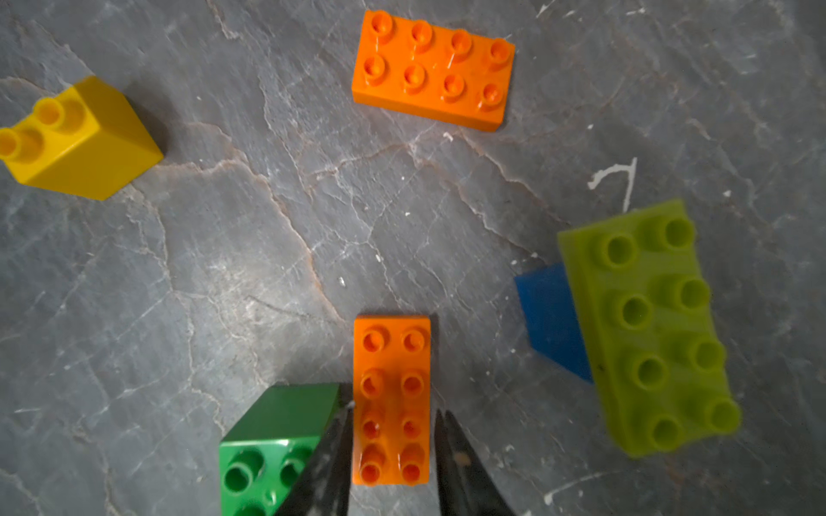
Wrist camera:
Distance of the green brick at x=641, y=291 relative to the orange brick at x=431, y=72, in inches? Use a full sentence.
The direct distance between the orange brick at x=431, y=72 and the green brick at x=641, y=291 works out to 4.0 in.
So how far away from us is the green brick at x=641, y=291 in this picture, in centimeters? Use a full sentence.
Along the camera's viewing axis, the green brick at x=641, y=291 is 7.9 cm out.
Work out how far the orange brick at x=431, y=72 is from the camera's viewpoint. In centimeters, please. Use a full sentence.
The distance from the camera to the orange brick at x=431, y=72 is 11.7 cm.
